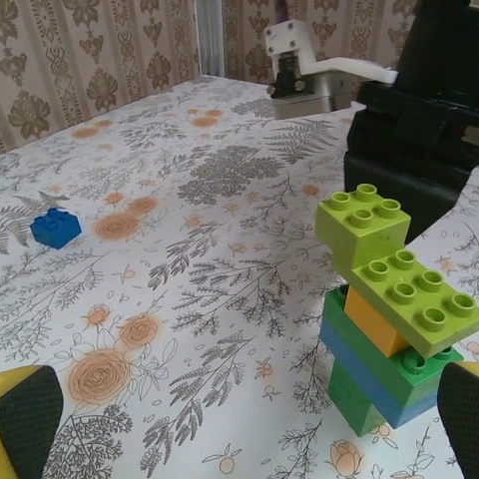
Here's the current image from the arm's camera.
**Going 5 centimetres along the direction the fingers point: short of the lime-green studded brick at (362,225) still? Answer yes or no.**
Yes.

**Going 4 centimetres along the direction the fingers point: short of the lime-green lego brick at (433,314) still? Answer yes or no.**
Yes.

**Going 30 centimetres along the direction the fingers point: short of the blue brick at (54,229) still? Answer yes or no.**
No.

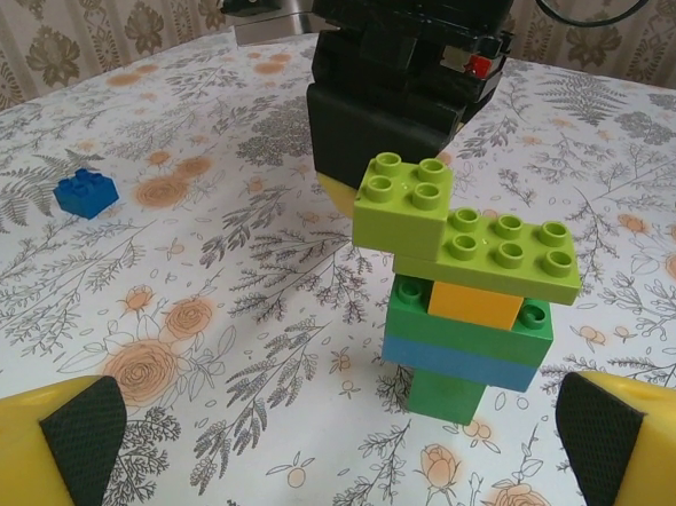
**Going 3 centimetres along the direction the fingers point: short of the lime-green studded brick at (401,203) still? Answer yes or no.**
Yes.

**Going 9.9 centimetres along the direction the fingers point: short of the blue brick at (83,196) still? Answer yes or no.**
Yes.

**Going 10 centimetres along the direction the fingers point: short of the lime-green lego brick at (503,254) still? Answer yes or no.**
No.

